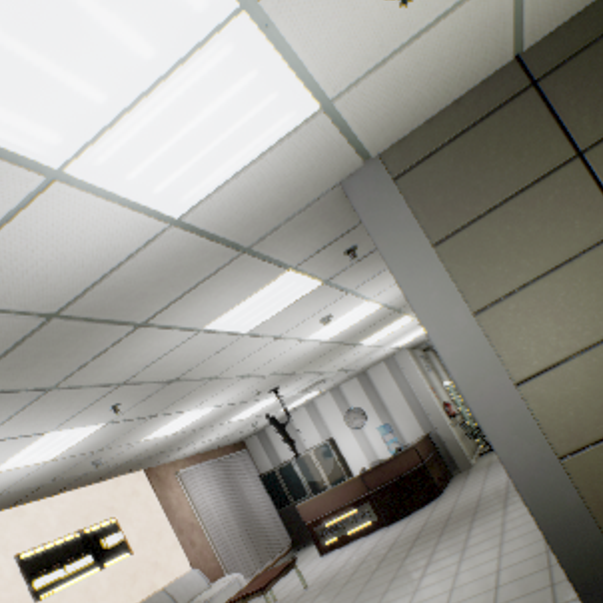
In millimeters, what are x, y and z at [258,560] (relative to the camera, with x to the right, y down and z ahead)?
(-998, 6002, 13989)

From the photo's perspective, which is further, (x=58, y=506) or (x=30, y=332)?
(x=58, y=506)

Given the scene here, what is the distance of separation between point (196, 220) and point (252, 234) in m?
0.69

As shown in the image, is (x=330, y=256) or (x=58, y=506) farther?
(x=58, y=506)

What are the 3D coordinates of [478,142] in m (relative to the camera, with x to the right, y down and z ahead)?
(1.04, -0.91, 4.17)

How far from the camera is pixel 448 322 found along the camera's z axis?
4.08 metres

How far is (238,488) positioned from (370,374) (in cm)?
440

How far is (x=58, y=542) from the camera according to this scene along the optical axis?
9.20 m

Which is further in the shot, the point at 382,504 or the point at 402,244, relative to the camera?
the point at 382,504

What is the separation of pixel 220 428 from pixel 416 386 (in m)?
5.64

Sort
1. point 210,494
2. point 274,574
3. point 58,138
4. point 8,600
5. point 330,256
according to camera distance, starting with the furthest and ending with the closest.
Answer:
point 210,494 > point 274,574 > point 8,600 > point 330,256 > point 58,138

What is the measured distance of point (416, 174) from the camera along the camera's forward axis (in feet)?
14.0

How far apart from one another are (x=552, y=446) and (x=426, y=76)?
2210 millimetres

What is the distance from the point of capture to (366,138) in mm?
4014

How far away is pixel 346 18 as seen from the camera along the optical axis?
9.44 ft

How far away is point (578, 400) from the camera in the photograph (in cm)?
384

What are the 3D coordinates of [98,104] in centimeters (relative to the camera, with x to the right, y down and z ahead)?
(-77, -71, 247)

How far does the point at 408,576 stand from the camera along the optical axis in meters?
7.70

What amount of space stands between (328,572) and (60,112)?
10068 mm

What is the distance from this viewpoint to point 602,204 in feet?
12.9

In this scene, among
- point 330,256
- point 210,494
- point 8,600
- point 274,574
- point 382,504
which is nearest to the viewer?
point 330,256

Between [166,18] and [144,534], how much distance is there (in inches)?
420

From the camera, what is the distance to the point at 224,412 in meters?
10.8
